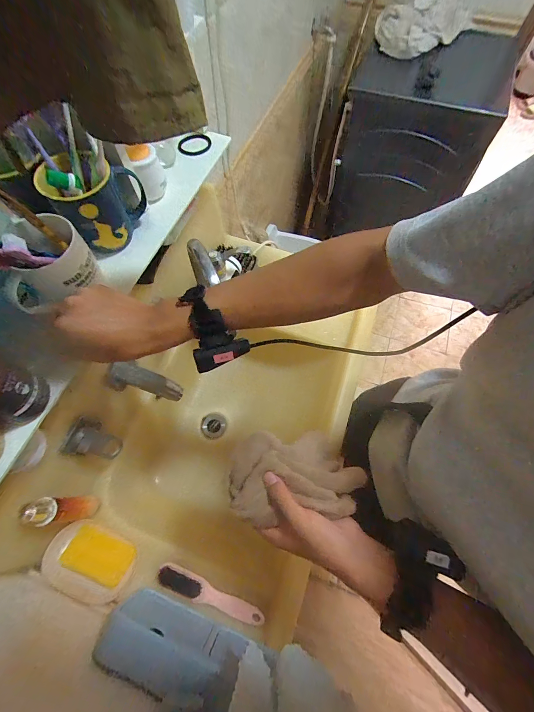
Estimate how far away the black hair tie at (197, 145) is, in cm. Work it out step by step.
Edge pixels: (178, 149), (211, 140)
Real size: about 6.5 cm
Apparent size = sqrt((211 - 178)^2 + (149 - 140)^2) = 34 px
Focal length: about 300 px
Distance from the camera = focal length * real size / apparent size = 300 * 6.5 / 34 = 57.4 cm
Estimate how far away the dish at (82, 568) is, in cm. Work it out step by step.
Edge pixels: (49, 543), (126, 582)
Real size: about 14.3 cm
Apparent size = sqrt((126 - 49)^2 + (582 - 543)^2) = 86 px
Distance from the camera = focal length * real size / apparent size = 300 * 14.3 / 86 = 49.9 cm
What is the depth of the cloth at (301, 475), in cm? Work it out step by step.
Edge pixels: (228, 480), (366, 480)
Real size: about 17.1 cm
Apparent size = 366 - 228 = 138 px
Distance from the camera = focal length * real size / apparent size = 300 * 17.1 / 138 = 37.2 cm
